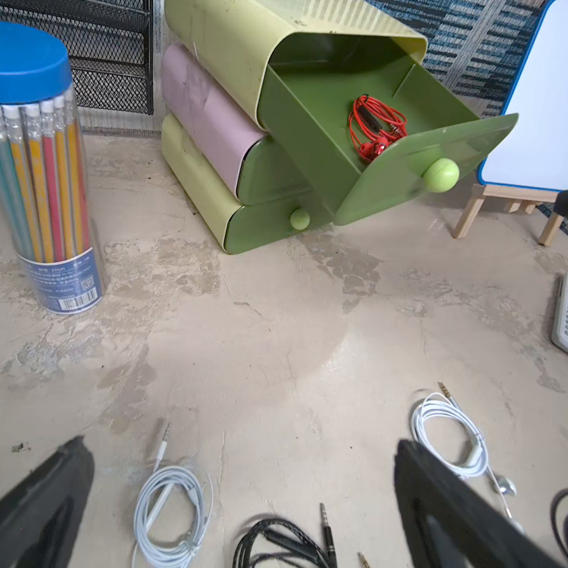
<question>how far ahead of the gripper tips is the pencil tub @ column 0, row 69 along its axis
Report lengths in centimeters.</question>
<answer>About 12.2 cm.</answer>
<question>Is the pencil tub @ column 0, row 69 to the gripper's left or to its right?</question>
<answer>That's left.</answer>
